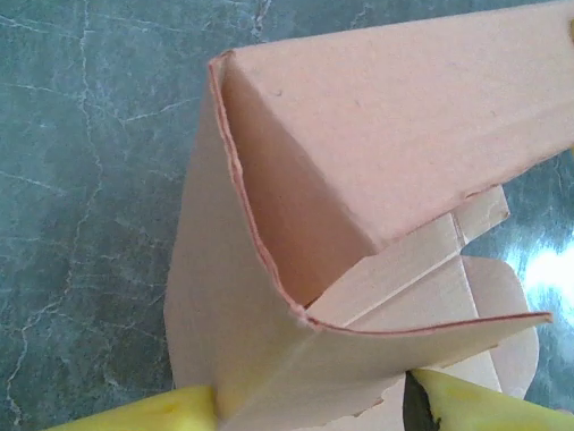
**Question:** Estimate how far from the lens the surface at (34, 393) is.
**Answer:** That's 12 centimetres.

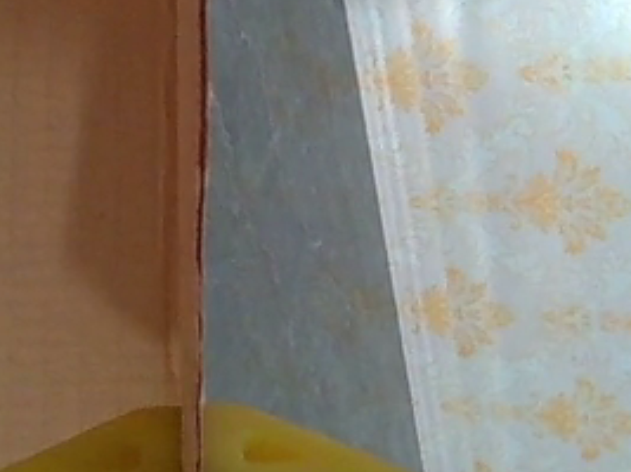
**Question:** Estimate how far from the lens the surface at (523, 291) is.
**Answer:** That's 52 centimetres.

